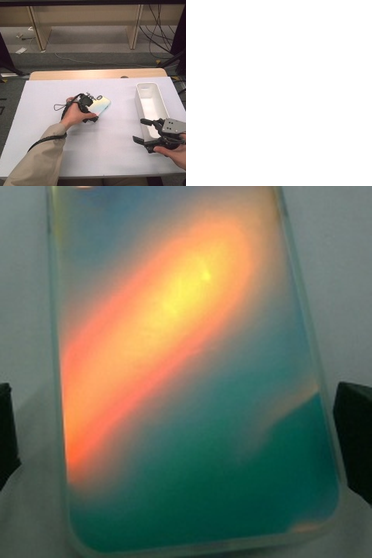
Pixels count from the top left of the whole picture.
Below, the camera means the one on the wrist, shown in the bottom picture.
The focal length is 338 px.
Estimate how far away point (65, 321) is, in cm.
11.3
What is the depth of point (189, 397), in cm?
9.0
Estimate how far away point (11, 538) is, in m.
0.10
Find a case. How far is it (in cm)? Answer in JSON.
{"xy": [186, 378], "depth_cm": 9.2}
